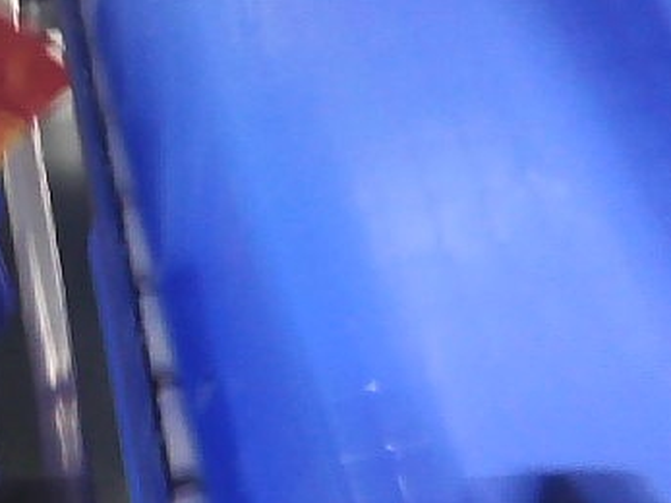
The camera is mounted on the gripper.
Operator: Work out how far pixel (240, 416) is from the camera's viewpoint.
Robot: 22.8 cm
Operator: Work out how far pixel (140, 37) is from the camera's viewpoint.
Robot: 22.3 cm
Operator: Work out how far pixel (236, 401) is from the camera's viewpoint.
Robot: 22.9 cm
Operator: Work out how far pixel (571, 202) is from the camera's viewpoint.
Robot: 36.7 cm
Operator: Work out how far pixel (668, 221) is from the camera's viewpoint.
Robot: 37.1 cm
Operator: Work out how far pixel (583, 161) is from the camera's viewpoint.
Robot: 37.8 cm
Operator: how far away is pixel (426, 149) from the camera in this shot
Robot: 37.1 cm
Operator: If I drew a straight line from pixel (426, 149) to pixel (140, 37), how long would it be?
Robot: 16.9 cm
